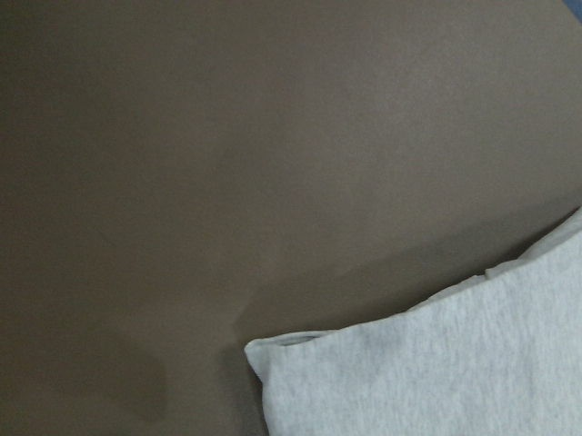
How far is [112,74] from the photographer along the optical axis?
0.149m

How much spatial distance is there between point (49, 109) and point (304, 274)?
0.111 metres

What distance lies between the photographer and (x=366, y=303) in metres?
0.188

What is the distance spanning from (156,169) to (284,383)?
99mm

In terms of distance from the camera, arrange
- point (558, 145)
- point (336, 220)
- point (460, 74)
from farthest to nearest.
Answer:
point (558, 145) → point (460, 74) → point (336, 220)

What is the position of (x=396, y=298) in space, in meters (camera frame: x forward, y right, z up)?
(0.194, 0.048, -0.036)

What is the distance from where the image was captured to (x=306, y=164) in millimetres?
176

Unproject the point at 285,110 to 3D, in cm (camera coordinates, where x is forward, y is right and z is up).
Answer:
(17.2, -0.3, 4.5)

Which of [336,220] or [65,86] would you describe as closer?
[65,86]

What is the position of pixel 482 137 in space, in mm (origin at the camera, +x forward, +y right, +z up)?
(209, 94, 41)

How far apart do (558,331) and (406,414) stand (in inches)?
3.92

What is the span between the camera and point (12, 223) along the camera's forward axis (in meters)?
0.139

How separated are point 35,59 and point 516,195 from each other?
0.721ft

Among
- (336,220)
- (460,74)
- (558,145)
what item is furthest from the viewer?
(558,145)

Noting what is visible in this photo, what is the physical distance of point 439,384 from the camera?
200 millimetres

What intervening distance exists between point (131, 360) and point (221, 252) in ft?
0.165

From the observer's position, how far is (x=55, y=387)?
145 mm

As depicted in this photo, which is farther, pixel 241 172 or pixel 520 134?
pixel 520 134

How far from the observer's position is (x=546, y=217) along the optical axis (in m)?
0.226

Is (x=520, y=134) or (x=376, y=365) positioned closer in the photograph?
(x=376, y=365)

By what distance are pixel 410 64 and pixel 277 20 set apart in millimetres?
65

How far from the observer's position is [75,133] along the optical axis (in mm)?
145

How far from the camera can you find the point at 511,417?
8.52 inches
